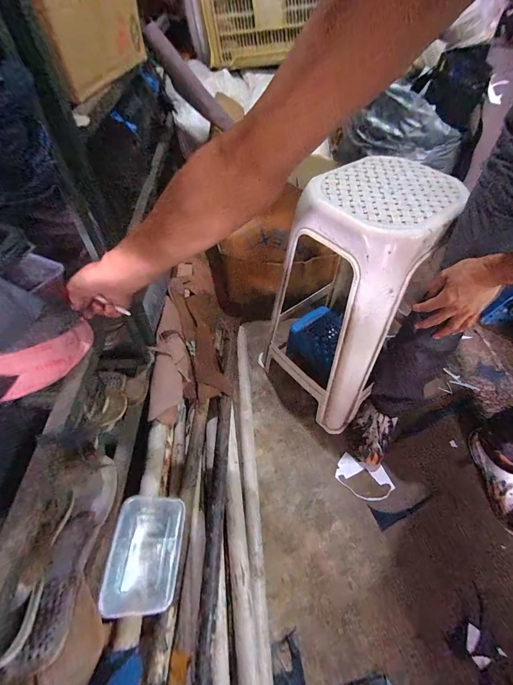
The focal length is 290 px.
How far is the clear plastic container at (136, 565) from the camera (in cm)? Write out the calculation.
Edge pixels: (153, 496), (133, 616)
Real size ≈ 22.5 cm
Apparent size = √((153 - 133)² + (616 - 496)²) = 122 px
Distance = focal length × real size / apparent size = 290 × 22.5 / 122 = 53.5 cm
